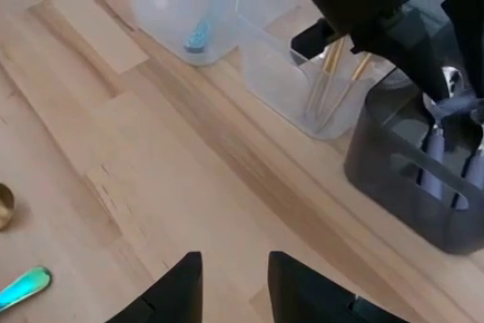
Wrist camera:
### To tap the teal handle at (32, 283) on the edge farthest from the gripper, which edge should the gripper aim for, right or left as seen by the camera?
Left.

### If a perception system reported the teal handle's side relative to the gripper in the camera view with left and right swapped by a bug, which side would it report, right or left?
Right.

